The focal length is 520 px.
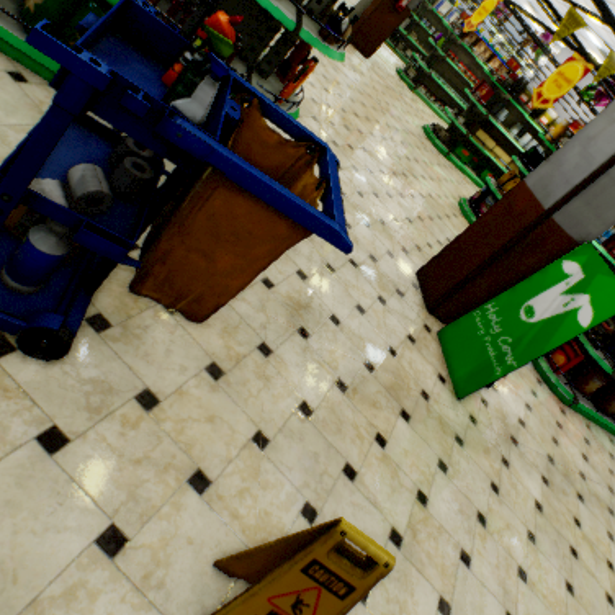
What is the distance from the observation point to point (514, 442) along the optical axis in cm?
481

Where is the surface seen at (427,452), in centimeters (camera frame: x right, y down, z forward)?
(89, 103, 381)

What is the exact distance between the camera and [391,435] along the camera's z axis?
365 centimetres

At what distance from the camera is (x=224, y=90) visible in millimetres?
2189

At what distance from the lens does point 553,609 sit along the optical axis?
3633 millimetres

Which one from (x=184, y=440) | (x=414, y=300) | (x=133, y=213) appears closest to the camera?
(x=133, y=213)

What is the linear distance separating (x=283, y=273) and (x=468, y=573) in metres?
2.34

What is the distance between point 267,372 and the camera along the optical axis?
324 cm

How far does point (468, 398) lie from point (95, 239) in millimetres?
3695

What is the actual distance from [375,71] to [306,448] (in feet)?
37.4

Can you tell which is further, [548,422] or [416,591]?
[548,422]

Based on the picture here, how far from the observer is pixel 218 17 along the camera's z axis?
6.49ft

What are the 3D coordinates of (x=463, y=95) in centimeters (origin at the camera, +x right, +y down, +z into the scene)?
(479, -649, 1491)

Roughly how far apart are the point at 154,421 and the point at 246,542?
2.21 feet

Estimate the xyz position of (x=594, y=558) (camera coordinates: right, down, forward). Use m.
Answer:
(2.51, 2.18, 4.45)

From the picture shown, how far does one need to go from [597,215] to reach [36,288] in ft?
14.6

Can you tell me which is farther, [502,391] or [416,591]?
[502,391]

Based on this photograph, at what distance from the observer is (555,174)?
4611mm

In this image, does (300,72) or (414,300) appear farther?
(414,300)

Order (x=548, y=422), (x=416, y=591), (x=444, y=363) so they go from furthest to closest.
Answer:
(x=548, y=422) → (x=444, y=363) → (x=416, y=591)

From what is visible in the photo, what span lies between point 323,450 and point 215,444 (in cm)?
71

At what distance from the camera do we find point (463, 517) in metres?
3.61

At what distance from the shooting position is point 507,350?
4.45 m
